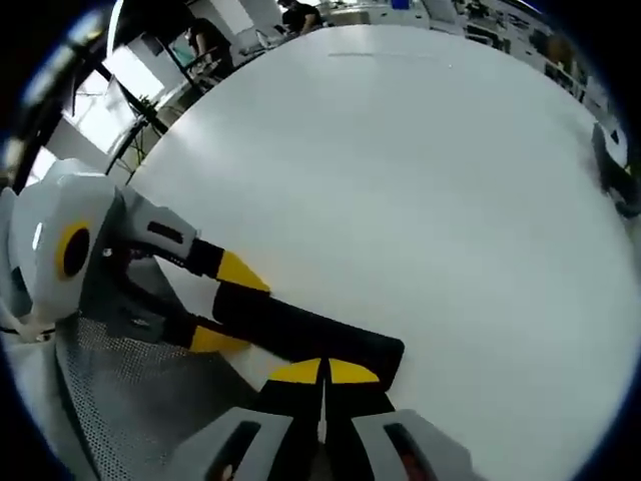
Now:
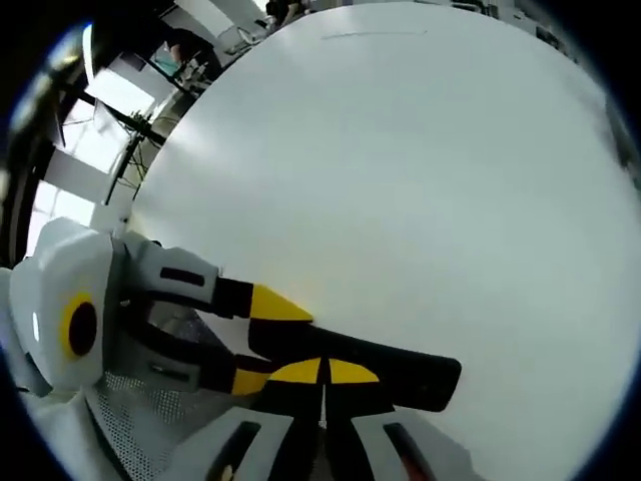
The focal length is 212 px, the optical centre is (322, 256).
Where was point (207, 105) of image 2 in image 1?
[214, 99]
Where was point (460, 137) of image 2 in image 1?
[433, 148]
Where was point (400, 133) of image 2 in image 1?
[378, 141]
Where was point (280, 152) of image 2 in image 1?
[271, 148]
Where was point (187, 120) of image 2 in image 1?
[193, 111]
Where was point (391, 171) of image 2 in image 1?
[363, 172]
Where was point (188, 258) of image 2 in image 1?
[174, 217]
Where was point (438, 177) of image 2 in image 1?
[404, 180]
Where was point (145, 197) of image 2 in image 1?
[141, 177]
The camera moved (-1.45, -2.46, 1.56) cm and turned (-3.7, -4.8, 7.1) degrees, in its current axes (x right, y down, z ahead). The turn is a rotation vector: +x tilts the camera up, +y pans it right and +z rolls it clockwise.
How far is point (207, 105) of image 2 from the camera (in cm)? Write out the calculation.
In image 1: (214, 99)
Lens distortion: too large to triangulate
Depth by eye ≈ 39.5 cm
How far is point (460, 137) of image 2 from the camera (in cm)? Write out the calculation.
In image 1: (433, 148)
Lens distortion: too large to triangulate
Depth by eye ≈ 13.6 cm
